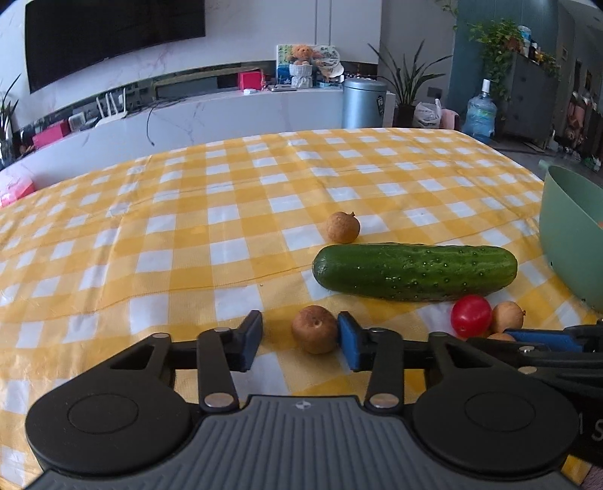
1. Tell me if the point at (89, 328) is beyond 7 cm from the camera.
Yes
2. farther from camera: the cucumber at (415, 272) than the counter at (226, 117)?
No
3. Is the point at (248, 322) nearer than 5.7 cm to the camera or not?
No
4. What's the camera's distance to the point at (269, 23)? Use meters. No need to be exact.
1.30 m
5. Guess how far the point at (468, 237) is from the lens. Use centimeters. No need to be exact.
24 cm
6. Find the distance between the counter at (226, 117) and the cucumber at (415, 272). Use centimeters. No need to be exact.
154 cm
